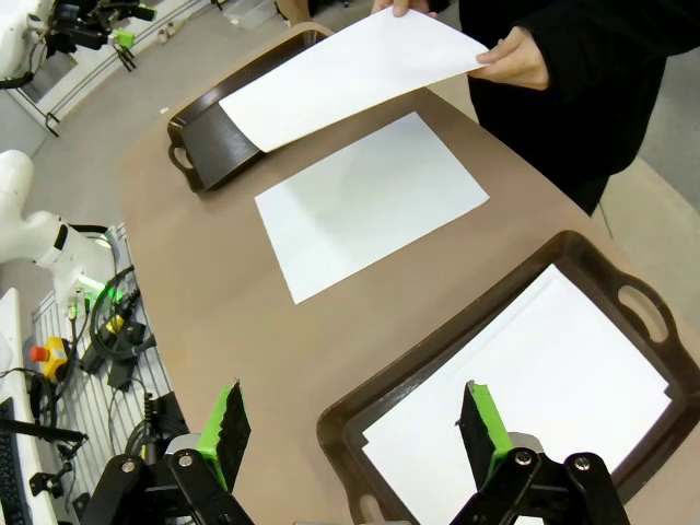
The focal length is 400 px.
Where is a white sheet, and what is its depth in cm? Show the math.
Location: (392, 186)
Edges: (274, 250), (451, 155)
Apparent size = sqrt((451 - 274)^2 + (250 - 155)^2) = 201 px
True size: about 29.2 cm
Depth = focal length * true size / apparent size = 400 * 29.2 / 201 = 58.1 cm
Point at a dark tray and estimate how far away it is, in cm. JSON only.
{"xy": [343, 423], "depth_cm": 42.5}
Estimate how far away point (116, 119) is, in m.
2.761
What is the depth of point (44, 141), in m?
3.244
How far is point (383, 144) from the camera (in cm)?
59.0
